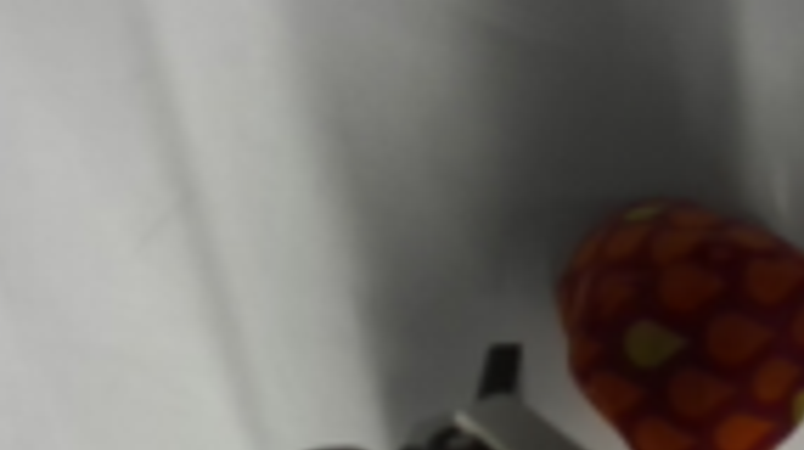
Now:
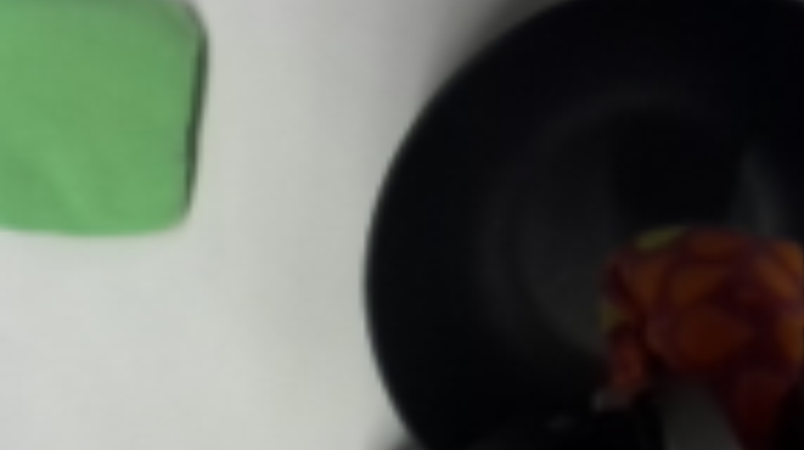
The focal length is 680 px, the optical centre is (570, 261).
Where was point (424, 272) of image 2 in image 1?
out of view
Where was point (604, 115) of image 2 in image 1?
out of view
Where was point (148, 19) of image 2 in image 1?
out of view
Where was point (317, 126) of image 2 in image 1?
out of view
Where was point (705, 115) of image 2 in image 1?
out of view
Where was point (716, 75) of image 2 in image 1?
out of view
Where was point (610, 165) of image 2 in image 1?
out of view
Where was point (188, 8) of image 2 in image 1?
out of view
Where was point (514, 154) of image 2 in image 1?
out of view
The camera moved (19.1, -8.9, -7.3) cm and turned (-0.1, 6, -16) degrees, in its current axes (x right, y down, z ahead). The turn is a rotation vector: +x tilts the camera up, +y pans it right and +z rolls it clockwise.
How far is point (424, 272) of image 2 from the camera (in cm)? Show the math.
Match in image 1: out of view, so can't triangulate
Depth by eye ≈ 21.0 cm
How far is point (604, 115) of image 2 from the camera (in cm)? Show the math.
Match in image 1: out of view, so can't triangulate
Depth by eye ≈ 23.3 cm
